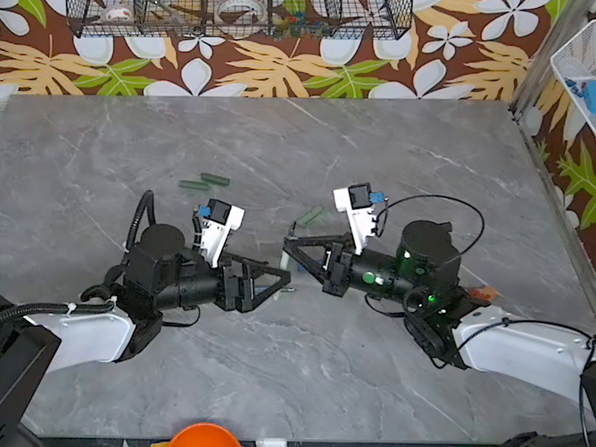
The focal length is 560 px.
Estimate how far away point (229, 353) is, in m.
0.891
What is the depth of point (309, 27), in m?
0.964
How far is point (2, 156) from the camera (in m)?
1.149
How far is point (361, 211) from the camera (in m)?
0.748
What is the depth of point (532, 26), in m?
1.109
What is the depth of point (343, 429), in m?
0.821
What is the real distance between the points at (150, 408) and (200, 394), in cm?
7.6
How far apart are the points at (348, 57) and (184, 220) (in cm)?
58.9
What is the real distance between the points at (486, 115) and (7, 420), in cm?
111.4
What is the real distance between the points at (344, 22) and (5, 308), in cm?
84.8
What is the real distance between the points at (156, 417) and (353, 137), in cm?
66.5
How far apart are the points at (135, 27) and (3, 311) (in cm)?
53.6
